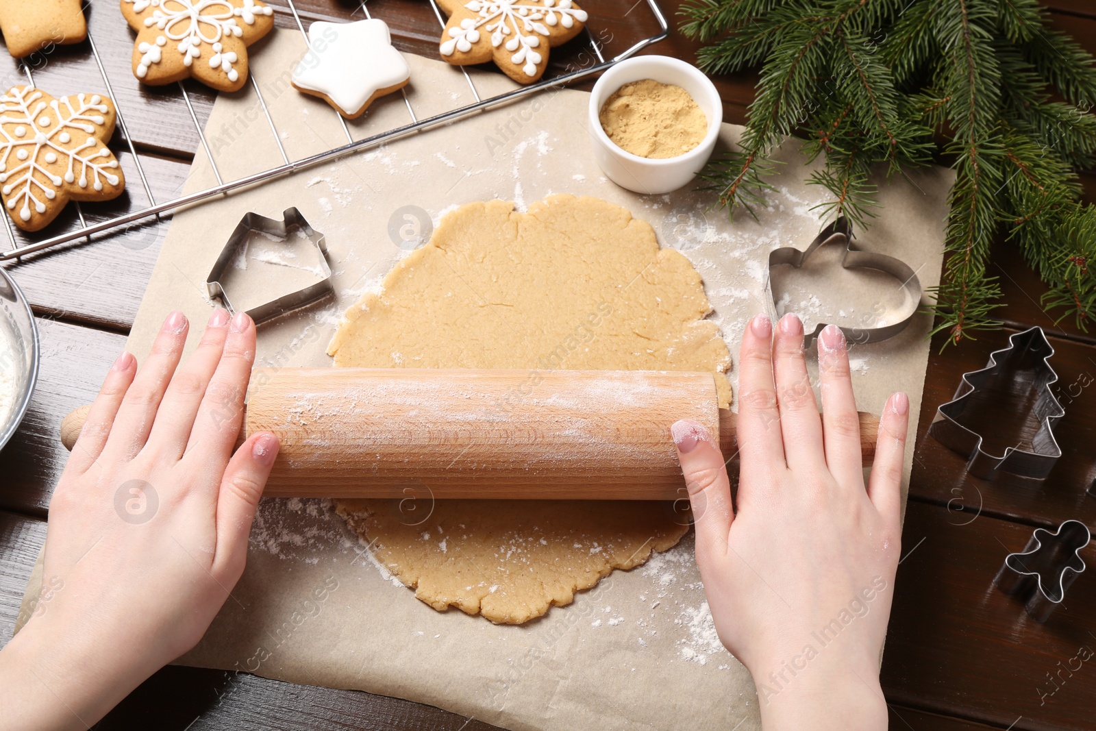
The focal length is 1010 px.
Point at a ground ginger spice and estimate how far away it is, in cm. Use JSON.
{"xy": [653, 120], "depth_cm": 51.5}
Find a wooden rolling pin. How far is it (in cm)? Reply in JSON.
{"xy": [478, 429], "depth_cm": 43.2}
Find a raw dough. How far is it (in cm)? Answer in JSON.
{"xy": [529, 323], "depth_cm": 49.6}
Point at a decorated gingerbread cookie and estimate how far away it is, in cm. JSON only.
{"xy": [351, 65], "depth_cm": 53.5}
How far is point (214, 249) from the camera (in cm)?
51.5
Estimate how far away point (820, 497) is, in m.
0.429
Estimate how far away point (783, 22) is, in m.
0.516
